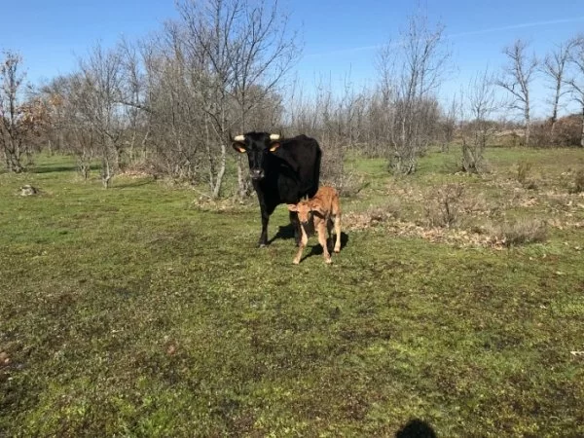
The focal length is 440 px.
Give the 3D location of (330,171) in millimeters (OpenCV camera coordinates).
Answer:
(1615, -1983, 18469)

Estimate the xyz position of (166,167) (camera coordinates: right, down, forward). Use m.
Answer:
(-7.11, -2.91, 25.00)

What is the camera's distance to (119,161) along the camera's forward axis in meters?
29.3

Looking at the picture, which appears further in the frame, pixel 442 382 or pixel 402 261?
pixel 402 261

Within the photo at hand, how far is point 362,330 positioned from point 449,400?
5.04ft

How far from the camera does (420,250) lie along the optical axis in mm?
8820

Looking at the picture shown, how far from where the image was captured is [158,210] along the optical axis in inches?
589

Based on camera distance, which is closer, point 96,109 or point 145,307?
point 145,307

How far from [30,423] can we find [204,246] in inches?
233

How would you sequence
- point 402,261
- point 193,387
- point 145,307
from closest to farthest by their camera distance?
point 193,387 → point 145,307 → point 402,261

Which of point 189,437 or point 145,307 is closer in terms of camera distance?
point 189,437

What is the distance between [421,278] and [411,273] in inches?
10.3

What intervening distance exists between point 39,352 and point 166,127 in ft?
66.1

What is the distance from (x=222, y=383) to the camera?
4.43 meters

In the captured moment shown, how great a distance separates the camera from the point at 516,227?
9.34 m

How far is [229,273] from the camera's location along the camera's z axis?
7734mm

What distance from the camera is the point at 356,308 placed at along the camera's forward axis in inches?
243

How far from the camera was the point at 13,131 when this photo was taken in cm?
3256

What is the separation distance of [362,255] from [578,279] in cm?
360

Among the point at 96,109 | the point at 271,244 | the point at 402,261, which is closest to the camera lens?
the point at 402,261

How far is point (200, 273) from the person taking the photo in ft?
25.5

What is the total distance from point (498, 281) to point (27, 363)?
6640 mm

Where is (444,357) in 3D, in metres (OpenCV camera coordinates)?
(1.67, 1.52, 4.82)
